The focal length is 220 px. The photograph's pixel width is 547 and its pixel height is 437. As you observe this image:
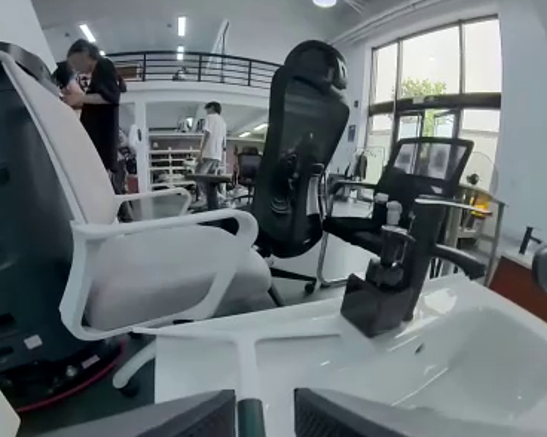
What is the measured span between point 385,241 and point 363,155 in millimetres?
5531

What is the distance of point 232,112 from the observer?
541.1 cm

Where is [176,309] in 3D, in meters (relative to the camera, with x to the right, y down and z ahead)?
(-0.200, 0.181, 0.405)

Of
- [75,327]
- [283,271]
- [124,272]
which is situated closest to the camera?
[75,327]

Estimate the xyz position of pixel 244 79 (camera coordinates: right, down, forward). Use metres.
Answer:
(-0.645, -3.396, 5.253)

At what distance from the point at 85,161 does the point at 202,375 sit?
606mm

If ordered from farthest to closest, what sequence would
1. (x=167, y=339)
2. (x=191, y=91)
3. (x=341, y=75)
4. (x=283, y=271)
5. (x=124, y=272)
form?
(x=191, y=91)
(x=283, y=271)
(x=341, y=75)
(x=124, y=272)
(x=167, y=339)

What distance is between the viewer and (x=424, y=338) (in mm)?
260

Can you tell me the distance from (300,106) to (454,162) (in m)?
0.797

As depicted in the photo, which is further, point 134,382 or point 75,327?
point 134,382

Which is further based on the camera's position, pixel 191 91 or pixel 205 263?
pixel 191 91

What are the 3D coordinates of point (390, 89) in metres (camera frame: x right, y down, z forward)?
(2.639, -3.052, 4.804)

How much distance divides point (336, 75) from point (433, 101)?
15.241 feet

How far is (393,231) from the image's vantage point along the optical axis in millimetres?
249

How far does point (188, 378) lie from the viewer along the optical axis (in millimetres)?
172

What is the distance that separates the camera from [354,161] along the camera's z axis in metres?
5.320

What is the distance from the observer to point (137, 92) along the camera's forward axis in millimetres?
4402

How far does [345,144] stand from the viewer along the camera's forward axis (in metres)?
5.606

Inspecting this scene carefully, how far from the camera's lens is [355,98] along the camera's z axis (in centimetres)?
533.1

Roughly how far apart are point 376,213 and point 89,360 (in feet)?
4.752

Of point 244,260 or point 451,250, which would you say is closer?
point 451,250

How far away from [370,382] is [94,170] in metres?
0.801

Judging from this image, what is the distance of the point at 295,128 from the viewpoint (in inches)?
31.29
